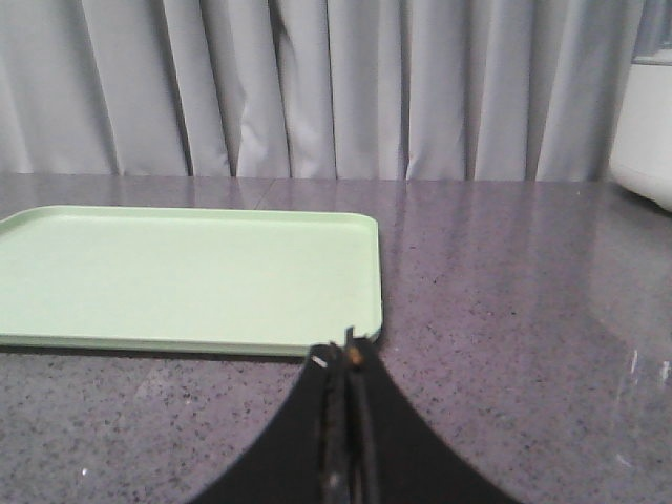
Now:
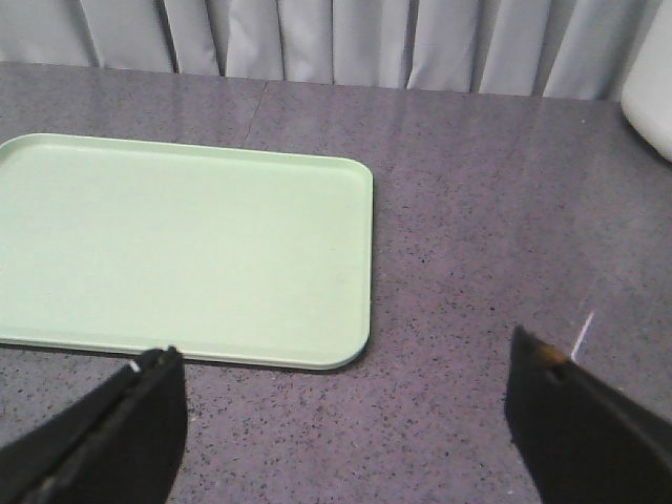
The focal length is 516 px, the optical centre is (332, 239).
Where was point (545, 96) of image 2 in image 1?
[538, 179]
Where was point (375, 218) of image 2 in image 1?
[382, 256]
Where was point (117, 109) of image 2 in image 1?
[132, 197]
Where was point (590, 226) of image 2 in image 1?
[603, 256]
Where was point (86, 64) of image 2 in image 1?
[108, 172]
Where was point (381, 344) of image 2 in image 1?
[397, 341]
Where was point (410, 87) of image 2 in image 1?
[408, 178]
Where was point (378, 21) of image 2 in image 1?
[374, 120]
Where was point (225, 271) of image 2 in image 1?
[229, 292]
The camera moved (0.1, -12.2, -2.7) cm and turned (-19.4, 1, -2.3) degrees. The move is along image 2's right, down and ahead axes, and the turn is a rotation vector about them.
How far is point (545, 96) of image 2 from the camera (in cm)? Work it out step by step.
In image 1: (538, 179)
Lens distortion: small
Without the rotation = (538, 179) rotated by (19.4, -1, 2.3) degrees = (554, -2)
Shift in y = -2 - 96 = -98 px
Pixels from centre = -2 - 239 = -241 px
Depth = (focal length * move down - pixels from centre * move ahead) / shift = (516 * (-12.2) - (-241) * (-2.7)) / (-98) = (-6295.2 - 650.7) / (-98) = -6945.9 / (-98) = 70.9 cm
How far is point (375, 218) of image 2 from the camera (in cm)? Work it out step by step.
In image 1: (382, 256)
Lens distortion: small
Without the rotation = (382, 256) rotated by (19.4, -1, 2.3) degrees = (378, 78)
Shift in y = 78 - 218 = -140 px
Pixels from centre = 78 - 239 = -161 px
Depth = (focal length * move down - pixels from centre * move ahead) / shift = (516 * (-12.2) - (-161) * (-2.7)) / (-140) = (-6295.2 - 434.7) / (-140) = -6729.9 / (-140) = 48.1 cm
